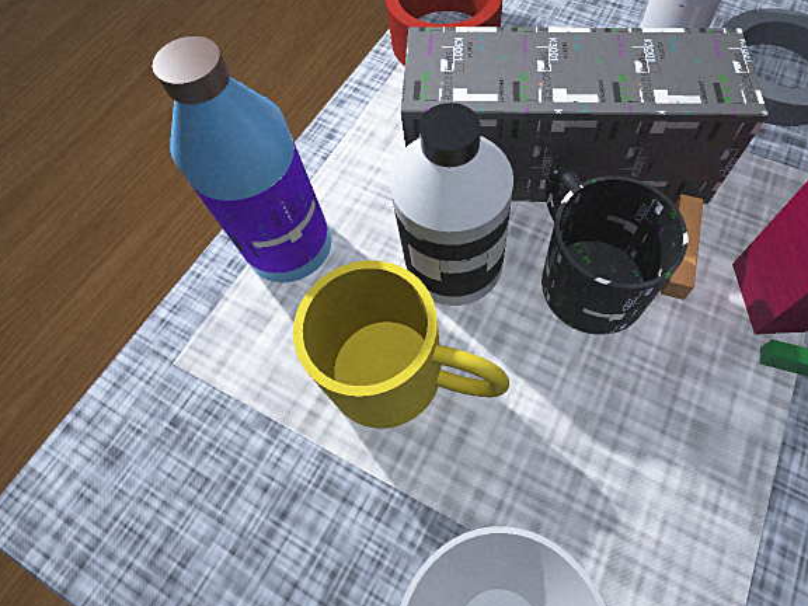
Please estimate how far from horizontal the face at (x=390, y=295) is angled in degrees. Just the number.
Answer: 90
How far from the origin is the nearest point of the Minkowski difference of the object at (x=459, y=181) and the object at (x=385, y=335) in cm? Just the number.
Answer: 1.9
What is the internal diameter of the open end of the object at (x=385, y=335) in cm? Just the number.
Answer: 6.4
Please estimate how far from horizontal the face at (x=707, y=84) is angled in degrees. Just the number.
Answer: 0
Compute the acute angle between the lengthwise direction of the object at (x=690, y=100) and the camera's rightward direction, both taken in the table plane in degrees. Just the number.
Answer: 4
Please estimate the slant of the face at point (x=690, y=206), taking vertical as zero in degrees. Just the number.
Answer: 90
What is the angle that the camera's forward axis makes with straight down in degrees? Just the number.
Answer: 24
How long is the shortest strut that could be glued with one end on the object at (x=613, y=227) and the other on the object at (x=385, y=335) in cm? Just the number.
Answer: 6.5
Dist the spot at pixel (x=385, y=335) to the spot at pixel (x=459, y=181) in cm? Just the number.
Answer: 13.2
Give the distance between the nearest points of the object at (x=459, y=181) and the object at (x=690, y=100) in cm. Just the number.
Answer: 1.6
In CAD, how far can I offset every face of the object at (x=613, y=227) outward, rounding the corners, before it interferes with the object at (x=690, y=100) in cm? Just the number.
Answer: 0.7
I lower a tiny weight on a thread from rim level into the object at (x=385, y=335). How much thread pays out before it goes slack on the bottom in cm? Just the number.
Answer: 7.7
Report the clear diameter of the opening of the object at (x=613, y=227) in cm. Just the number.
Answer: 6.9
